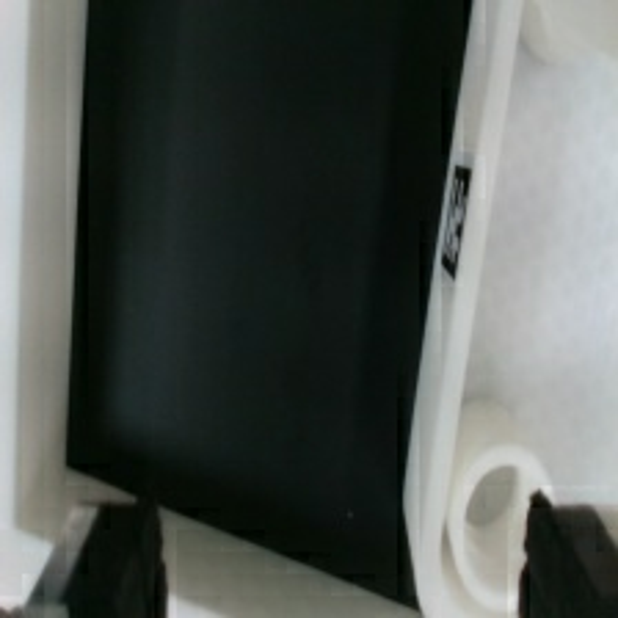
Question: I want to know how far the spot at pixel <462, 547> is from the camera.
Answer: It's roughly 14.7 centimeters from the lens.

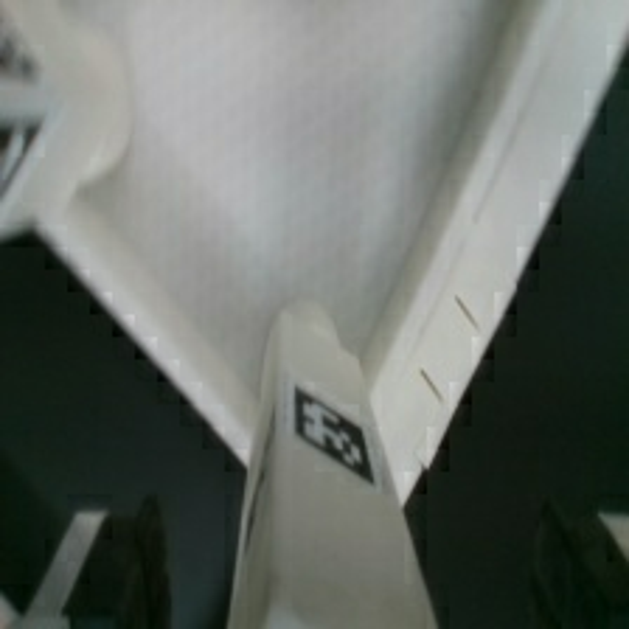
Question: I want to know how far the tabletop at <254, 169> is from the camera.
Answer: It's roughly 17.9 centimeters from the lens.

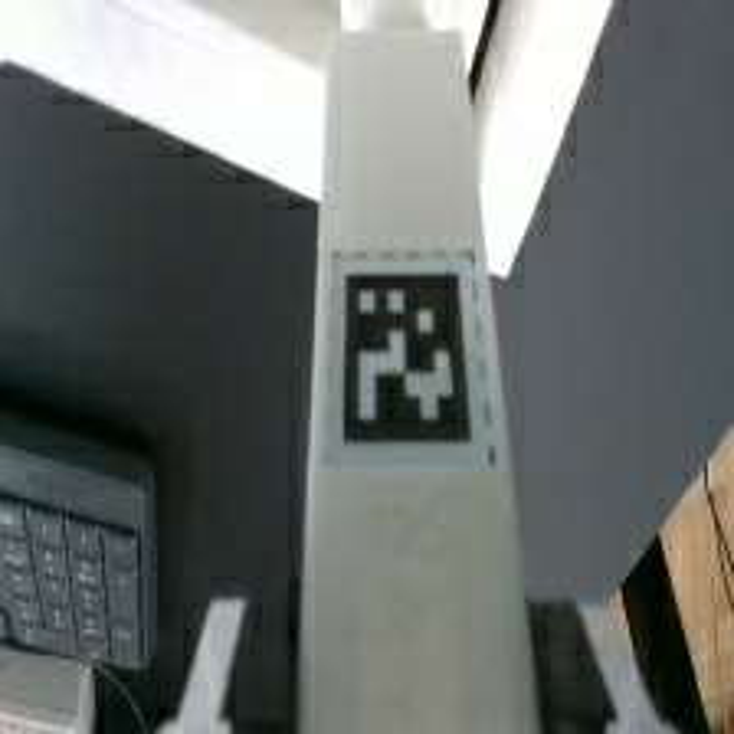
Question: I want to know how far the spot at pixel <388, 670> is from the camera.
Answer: It's roughly 6.9 centimeters from the lens.

